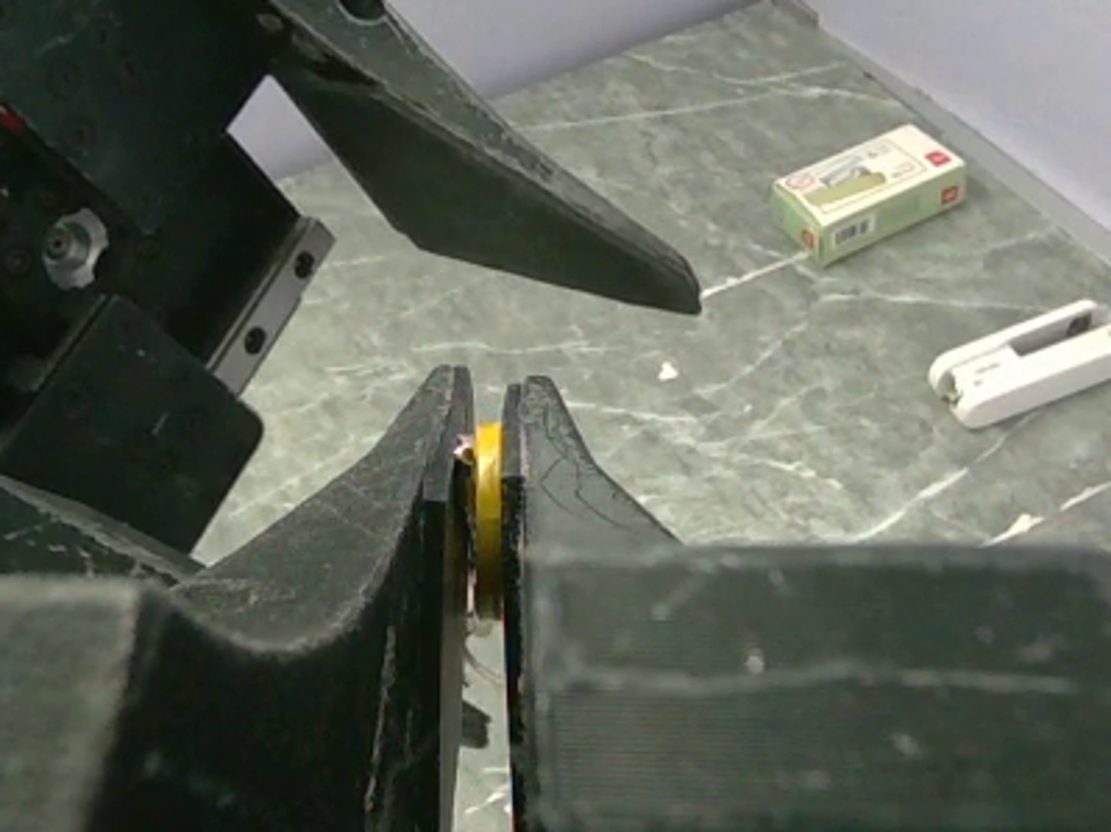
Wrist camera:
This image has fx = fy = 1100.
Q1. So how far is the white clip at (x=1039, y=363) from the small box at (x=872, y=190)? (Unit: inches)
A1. About 6.1 inches

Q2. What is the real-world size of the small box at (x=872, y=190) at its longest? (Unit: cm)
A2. About 11.8 centimeters

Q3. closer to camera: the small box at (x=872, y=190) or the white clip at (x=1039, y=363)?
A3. The white clip

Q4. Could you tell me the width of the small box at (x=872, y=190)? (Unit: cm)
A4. About 6.0 centimeters

